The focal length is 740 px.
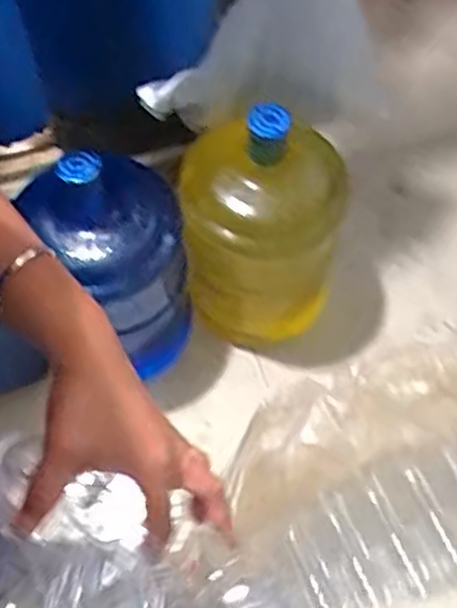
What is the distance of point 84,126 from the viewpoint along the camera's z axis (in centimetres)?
142.3

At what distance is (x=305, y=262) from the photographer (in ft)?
3.450

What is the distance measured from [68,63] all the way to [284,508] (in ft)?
2.268

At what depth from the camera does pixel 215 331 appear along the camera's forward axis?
1320 mm

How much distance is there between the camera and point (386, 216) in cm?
149.9

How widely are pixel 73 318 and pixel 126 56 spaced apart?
0.683 metres

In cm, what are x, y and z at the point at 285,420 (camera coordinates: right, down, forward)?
(6.9, 14.3, 91.1)

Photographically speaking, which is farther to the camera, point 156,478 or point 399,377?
point 399,377

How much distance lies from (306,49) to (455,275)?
59.6cm

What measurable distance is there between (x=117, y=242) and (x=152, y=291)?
7.41 inches

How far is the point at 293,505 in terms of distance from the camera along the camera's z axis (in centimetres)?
104.9

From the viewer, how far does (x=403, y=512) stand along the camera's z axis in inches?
41.32

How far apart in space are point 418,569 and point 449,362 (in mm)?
342

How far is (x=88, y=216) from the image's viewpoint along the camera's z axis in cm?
103.9

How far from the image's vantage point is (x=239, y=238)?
106.4 centimetres

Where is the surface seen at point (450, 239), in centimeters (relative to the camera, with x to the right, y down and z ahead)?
(44.3, -13.0, 148.3)

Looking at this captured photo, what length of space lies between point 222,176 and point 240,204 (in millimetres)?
48

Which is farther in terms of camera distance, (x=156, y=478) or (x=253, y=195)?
(x=253, y=195)

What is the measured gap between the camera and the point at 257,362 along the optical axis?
4.401 ft

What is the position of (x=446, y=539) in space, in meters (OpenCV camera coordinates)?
(0.301, 0.325, 1.026)

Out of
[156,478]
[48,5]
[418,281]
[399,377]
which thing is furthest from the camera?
[418,281]

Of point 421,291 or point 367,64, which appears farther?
point 421,291

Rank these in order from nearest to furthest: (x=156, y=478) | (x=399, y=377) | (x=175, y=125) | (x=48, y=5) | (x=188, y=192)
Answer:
(x=156, y=478), (x=399, y=377), (x=48, y=5), (x=188, y=192), (x=175, y=125)
